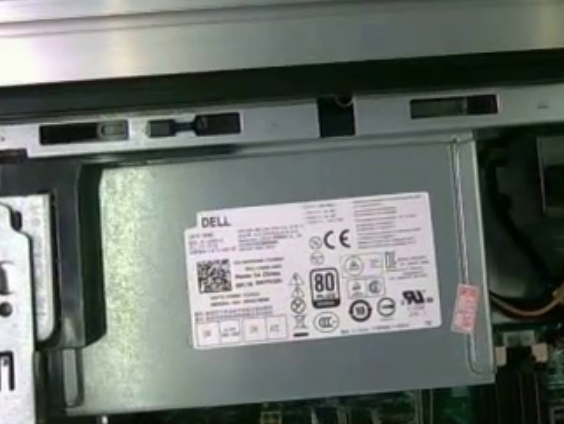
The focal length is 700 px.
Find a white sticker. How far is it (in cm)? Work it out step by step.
Pixel: (326, 268)
Endpoints: (189, 282), (434, 259)
Size in the image = √((434 − 189)² + (282 − 259)²) = 246 px
True size ≈ 7.7 cm
Depth = focal length × true size ÷ size in the image = 700 × 7.7 ÷ 246 = 21.9 cm
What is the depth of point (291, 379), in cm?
21.3
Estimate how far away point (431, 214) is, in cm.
21.7
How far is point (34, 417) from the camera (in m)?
0.20
